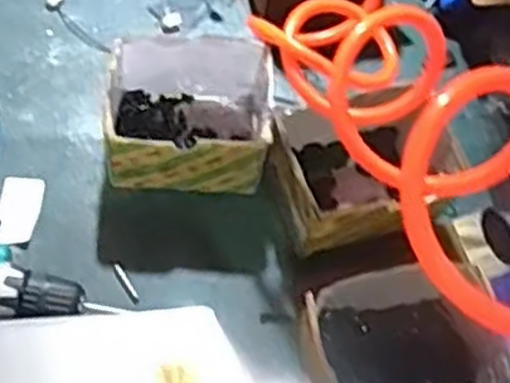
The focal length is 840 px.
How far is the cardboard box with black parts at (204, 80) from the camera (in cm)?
76.4
